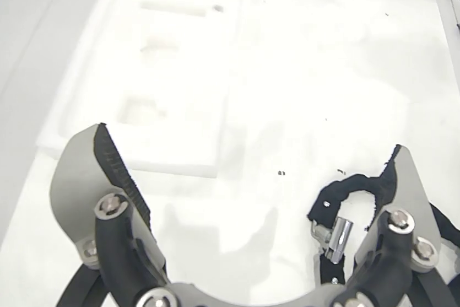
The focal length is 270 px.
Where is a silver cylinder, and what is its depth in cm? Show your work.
Location: (342, 227)
Edges: (331, 261), (345, 219)
Size in pixels = sqrt((345 - 331)^2 + (261 - 219)^2) = 44 px
Physical size: about 4.8 cm
Distance from the camera = focal length * physical size / size in pixels = 270 * 4.8 / 44 = 29.5 cm
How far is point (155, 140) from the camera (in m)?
0.305
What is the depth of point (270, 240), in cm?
30.7
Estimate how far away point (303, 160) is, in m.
0.351
